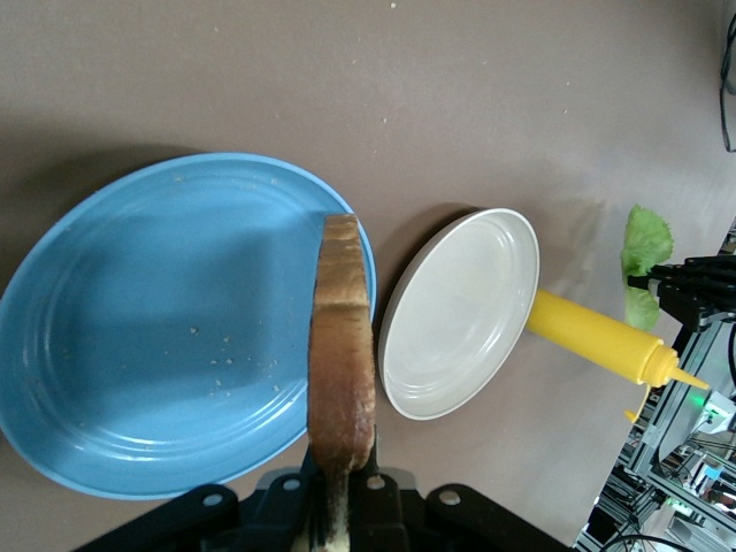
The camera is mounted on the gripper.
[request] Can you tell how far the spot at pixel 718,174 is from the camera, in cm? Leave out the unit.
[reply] 82.4
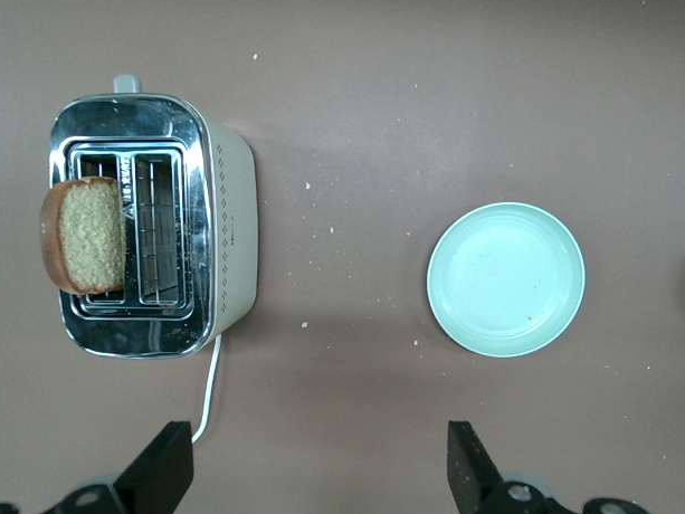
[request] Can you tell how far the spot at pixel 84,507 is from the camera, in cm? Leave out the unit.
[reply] 10.0
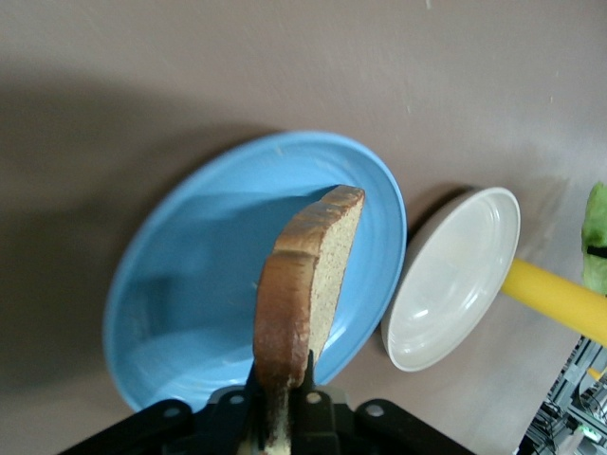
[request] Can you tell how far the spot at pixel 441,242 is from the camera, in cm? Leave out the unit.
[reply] 34.4
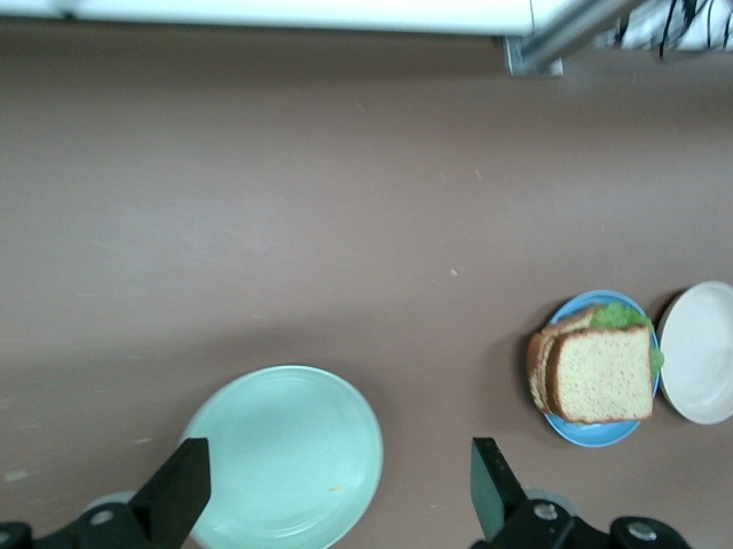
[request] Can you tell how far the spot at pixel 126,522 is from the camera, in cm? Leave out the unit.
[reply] 10.2
